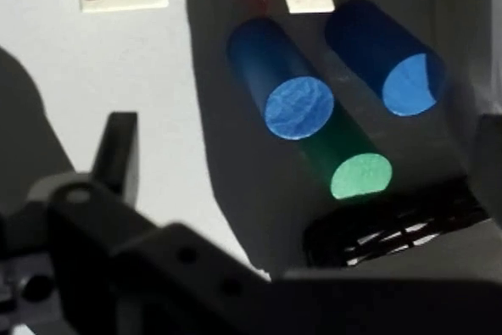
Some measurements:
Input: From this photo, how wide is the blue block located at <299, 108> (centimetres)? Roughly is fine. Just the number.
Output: 3
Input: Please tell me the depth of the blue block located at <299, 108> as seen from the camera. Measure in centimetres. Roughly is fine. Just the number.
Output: 25
